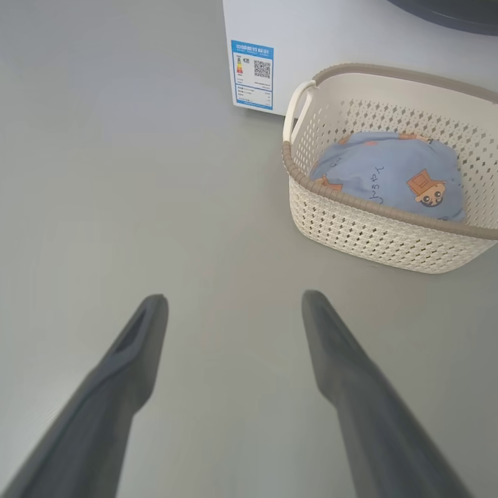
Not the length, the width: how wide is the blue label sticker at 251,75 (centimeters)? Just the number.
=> 6.4
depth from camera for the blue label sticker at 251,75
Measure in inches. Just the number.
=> 20.4
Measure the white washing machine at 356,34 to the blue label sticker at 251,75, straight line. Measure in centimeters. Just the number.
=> 16.3
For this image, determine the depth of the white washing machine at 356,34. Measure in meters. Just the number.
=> 0.414
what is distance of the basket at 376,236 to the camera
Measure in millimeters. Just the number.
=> 387
